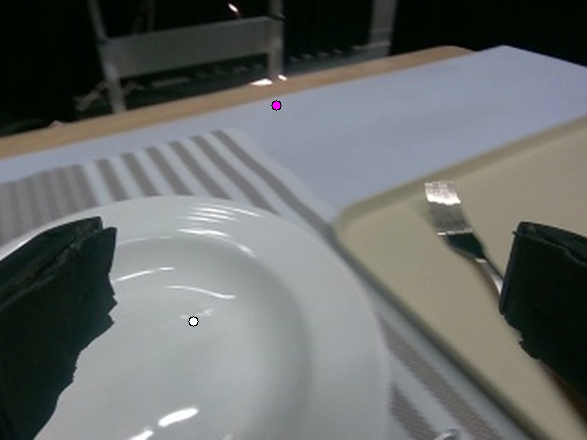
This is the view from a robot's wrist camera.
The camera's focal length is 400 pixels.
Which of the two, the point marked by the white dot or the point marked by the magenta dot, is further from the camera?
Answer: the point marked by the magenta dot
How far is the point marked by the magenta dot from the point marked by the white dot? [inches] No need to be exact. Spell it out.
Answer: twelve inches
